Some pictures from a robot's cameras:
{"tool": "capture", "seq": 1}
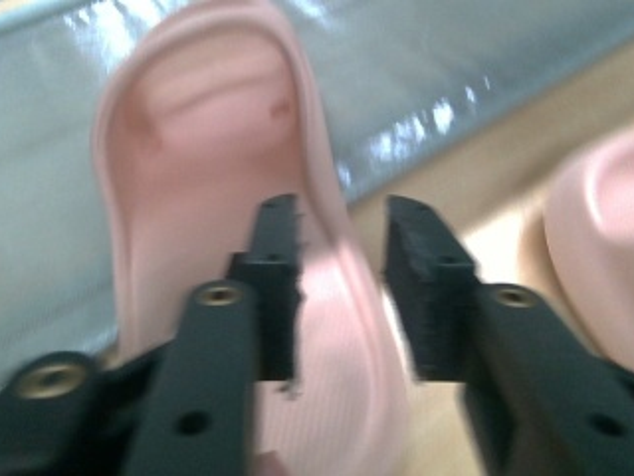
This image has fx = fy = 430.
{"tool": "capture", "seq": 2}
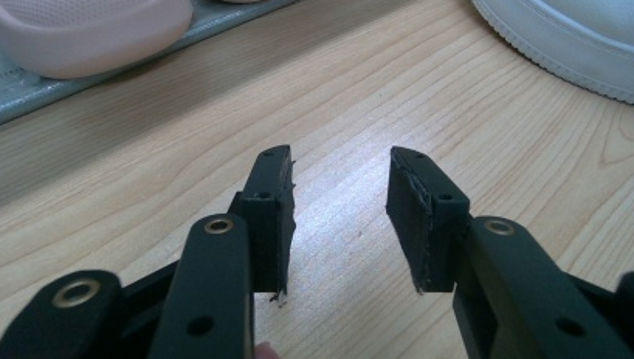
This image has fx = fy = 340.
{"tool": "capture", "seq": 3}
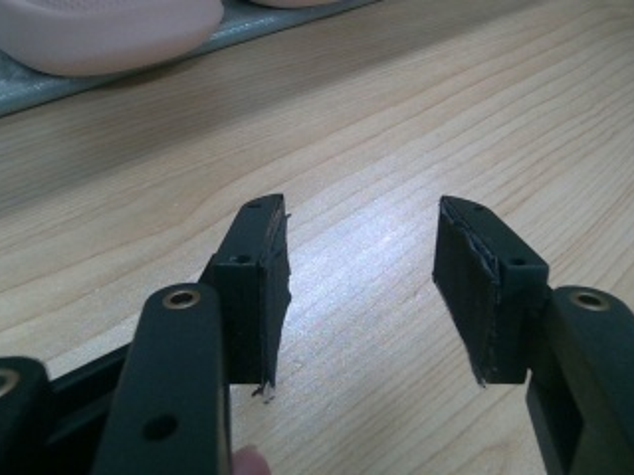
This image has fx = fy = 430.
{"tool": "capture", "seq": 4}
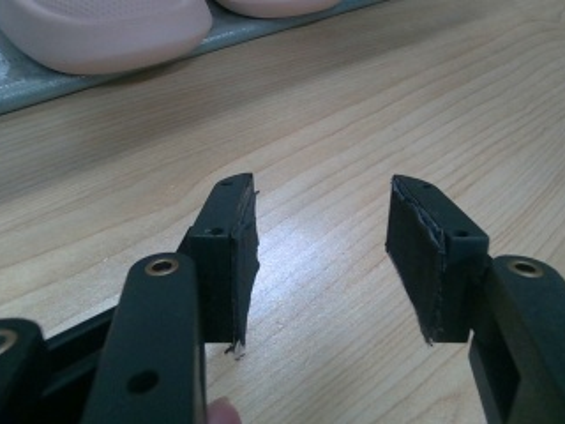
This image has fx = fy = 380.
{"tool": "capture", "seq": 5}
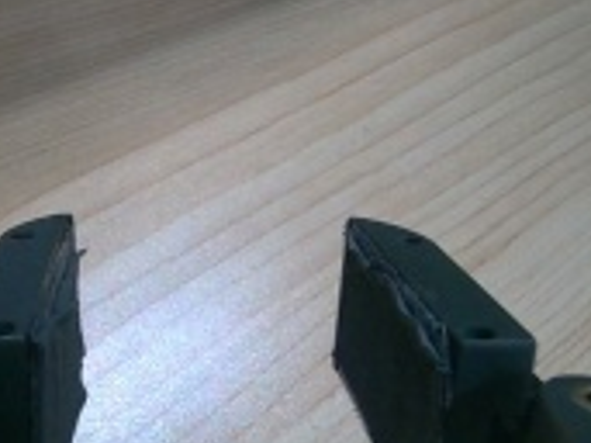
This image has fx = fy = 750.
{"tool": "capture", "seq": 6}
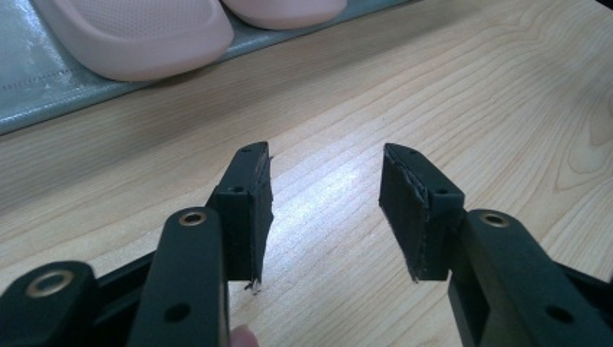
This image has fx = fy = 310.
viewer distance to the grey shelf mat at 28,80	16.7 cm
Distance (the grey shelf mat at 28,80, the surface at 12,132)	3.2 cm
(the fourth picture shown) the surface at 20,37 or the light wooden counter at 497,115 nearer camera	the surface at 20,37
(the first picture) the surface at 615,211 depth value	16.9 cm
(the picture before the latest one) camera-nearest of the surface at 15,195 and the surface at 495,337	the surface at 495,337
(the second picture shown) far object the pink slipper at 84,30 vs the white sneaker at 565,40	the white sneaker
